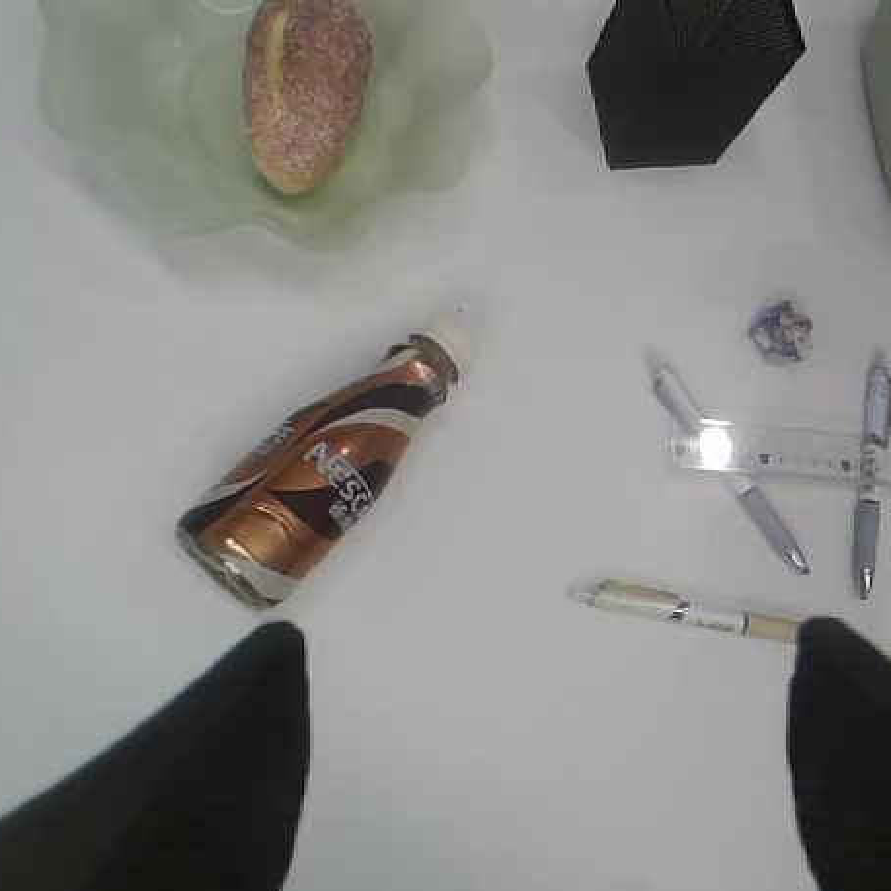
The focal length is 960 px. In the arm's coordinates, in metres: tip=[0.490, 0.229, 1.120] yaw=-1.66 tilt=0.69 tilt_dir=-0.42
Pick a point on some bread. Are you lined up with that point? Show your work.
Bread: pixel (309, 47)
Where the gripper would land, going straight down: (343, 700)
Error right in the image ≈ -0.040 m
Error up in the image ≈ 0.306 m
Image right, in the arm's axes = (cos(yaw), sin(yaw)) = (cos(-1.66), sin(-1.66)) = (-0.089, -0.996)
Image up, in the arm's axes = (-sin(yaw), cos(yaw)) = (0.996, -0.089)
Move = error right × image right + error up × image up = -0.040 × (-0.089, -0.996) + 0.306 × (0.996, -0.089) = (0.308, 0.013) m
Goal = tip + move = (0.490, 0.229) + (0.308, 0.013) = (0.798, 0.242) m
Distance to move = √(0.308² + 0.013²) = 0.308 m
Lined up (within 0.02 m)? 0.308 ≥ 0.02, so no
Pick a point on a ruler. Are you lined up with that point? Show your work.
Ruler: pixel (720, 447)
Where the gripper would land, going straight down: (343, 700)
Error right in the image ≈ 0.196 m
Error up in the image ≈ 0.138 m
Image right, in the arm's axes = (cos(yaw), sin(yaw)) = (cos(-1.66), sin(-1.66)) = (-0.089, -0.996)
Image up, in the arm's axes = (-sin(yaw), cos(yaw)) = (0.996, -0.089)
Move = error right × image right + error up × image up = 0.196 × (-0.089, -0.996) + 0.138 × (0.996, -0.089) = (0.120, -0.207) m
Goal = tip + move = (0.490, 0.229) + (0.120, -0.207) = (0.610, 0.022) m
Distance to move = √(0.120² + (-0.207)²) = 0.239 m
Lined up (within 0.02 m)? 0.239 ≥ 0.02, so no
